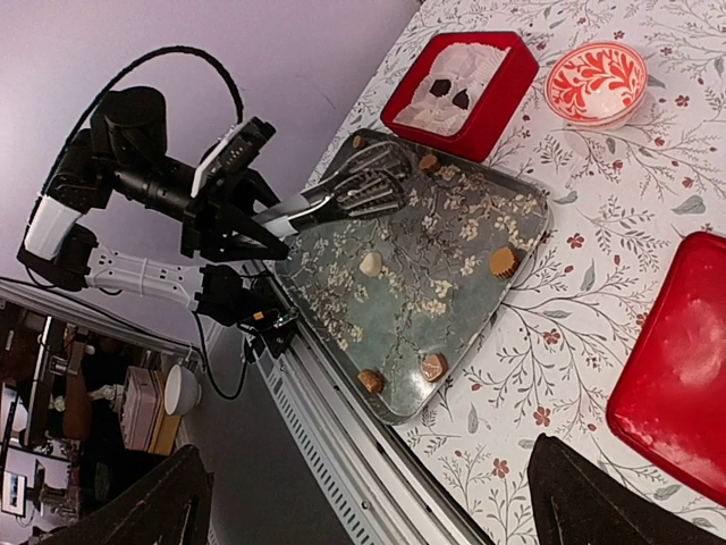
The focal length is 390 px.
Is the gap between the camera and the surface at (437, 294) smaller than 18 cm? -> No
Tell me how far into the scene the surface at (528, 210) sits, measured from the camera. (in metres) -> ~0.385 m
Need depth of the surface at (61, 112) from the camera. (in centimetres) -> ~52.6 cm
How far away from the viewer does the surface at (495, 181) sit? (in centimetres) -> ~42.5 cm
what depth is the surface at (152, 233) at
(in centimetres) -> ~73.0 cm
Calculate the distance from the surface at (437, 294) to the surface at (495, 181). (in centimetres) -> ~14.8 cm
